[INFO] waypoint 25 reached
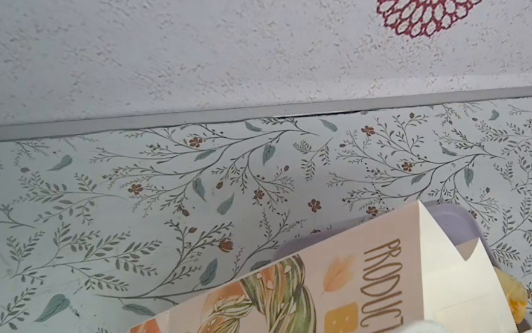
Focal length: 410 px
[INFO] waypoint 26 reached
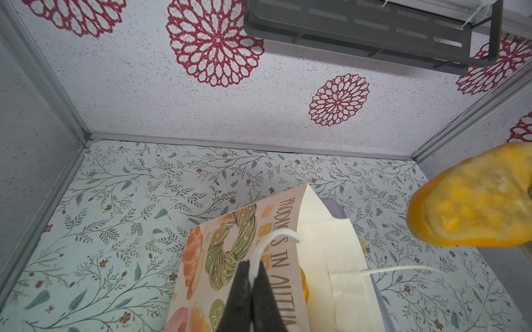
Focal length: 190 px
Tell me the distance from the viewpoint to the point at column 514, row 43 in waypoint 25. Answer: ~60.7 cm.
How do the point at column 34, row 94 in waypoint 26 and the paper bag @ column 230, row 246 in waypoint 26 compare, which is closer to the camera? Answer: The paper bag @ column 230, row 246 in waypoint 26.
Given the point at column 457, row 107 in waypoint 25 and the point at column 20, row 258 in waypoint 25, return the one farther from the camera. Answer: The point at column 457, row 107 in waypoint 25.
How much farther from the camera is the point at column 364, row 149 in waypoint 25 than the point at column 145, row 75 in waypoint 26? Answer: 11.0 cm.
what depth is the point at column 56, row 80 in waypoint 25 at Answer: ~55.5 cm.
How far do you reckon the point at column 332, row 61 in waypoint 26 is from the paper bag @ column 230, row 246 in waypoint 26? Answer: ~46.7 cm.
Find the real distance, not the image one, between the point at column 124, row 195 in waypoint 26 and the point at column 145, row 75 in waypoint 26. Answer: ~27.7 cm.
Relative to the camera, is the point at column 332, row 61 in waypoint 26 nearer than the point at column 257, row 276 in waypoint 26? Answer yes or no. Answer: No.
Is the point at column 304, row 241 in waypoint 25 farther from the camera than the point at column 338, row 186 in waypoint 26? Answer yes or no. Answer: No.
